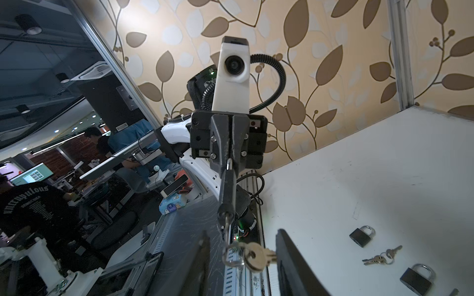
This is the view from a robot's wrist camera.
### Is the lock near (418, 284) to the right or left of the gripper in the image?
right

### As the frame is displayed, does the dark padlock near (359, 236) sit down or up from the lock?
up

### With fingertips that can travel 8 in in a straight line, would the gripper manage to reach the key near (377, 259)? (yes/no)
no

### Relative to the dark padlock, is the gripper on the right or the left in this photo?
left

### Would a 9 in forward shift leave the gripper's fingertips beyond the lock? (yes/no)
yes

